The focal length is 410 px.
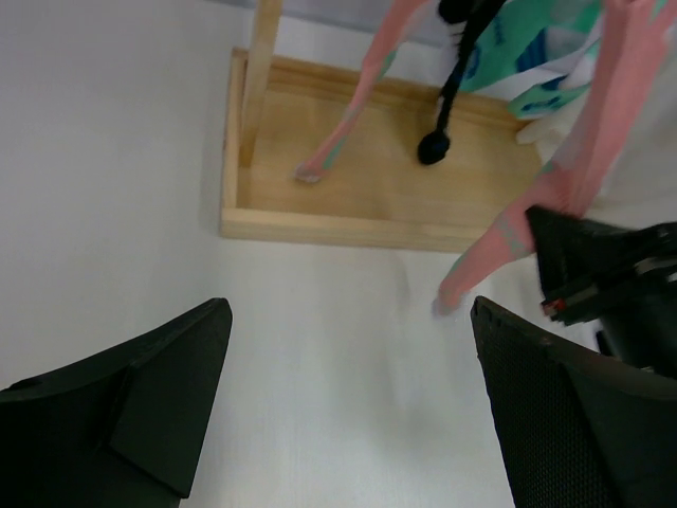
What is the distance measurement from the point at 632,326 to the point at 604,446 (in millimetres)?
222

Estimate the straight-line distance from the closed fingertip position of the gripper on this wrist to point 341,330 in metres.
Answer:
0.334

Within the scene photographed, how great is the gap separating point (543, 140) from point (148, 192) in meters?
0.590

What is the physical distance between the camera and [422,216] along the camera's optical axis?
0.562 metres

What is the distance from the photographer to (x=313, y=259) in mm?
497

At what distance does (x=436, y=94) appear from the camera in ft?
1.948

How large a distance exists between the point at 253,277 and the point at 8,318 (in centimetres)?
23.2

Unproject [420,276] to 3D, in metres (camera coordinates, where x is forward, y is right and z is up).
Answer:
(0.533, 0.098, -0.028)

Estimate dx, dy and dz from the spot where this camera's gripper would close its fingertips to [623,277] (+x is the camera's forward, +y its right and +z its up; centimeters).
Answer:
(10.4, 17.2, 0.5)

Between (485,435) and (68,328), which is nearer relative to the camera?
(68,328)

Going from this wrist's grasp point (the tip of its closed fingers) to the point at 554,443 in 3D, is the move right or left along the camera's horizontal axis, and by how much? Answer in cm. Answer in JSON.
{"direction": "right", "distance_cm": 4.5}

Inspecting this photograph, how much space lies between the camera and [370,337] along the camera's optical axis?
484 mm

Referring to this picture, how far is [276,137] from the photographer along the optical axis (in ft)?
1.764

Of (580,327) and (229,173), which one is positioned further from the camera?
(580,327)

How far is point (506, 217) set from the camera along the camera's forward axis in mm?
359

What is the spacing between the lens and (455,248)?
1.772 ft

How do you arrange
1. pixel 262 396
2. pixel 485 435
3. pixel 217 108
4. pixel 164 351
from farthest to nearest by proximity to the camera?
pixel 217 108 → pixel 485 435 → pixel 262 396 → pixel 164 351

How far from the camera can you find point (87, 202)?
44.4 centimetres

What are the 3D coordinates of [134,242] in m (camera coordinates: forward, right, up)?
(0.444, -0.226, 0.013)

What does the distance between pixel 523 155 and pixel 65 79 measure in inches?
25.43

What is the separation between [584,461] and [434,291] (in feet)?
1.506

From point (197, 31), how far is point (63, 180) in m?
0.278

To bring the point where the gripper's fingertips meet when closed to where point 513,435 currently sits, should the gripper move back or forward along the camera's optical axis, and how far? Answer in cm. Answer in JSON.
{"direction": "back", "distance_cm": 3.8}

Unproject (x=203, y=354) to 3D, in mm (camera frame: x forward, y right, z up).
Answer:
(124, -42, -30)

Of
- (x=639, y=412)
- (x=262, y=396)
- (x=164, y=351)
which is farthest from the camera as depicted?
(x=262, y=396)

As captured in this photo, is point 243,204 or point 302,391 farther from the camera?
point 243,204

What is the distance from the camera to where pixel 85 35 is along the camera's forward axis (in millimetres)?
514
